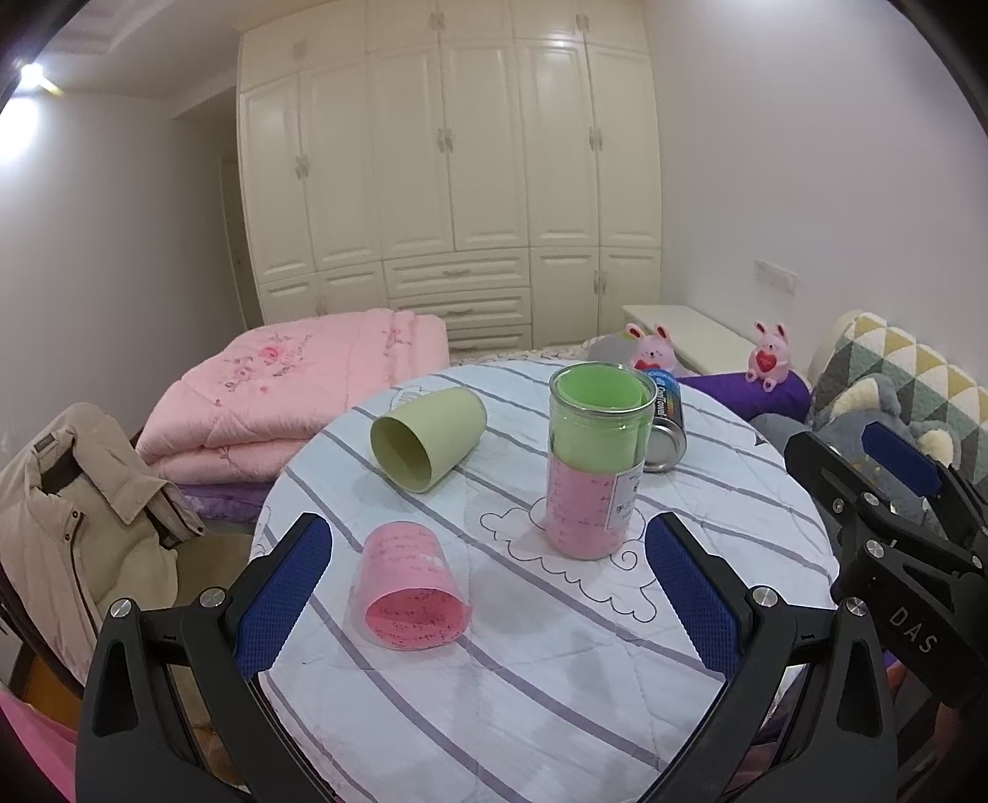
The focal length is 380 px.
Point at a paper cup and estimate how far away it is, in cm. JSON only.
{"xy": [409, 603], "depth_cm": 23.4}
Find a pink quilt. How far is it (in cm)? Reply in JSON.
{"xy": [238, 416], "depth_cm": 81.0}
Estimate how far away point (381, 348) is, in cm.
120.3
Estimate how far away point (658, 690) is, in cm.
16.1
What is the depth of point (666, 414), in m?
0.32
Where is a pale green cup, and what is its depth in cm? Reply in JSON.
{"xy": [430, 433], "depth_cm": 32.3}
